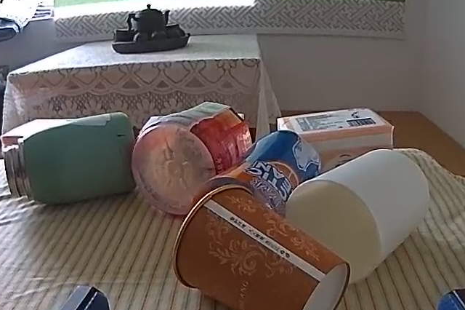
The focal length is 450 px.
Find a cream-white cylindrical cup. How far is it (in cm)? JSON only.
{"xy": [363, 207], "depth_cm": 26.8}
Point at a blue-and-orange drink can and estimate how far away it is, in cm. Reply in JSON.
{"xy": [282, 160], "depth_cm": 35.3}
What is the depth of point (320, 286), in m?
0.227
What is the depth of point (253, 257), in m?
0.237
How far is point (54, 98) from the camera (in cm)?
111.2
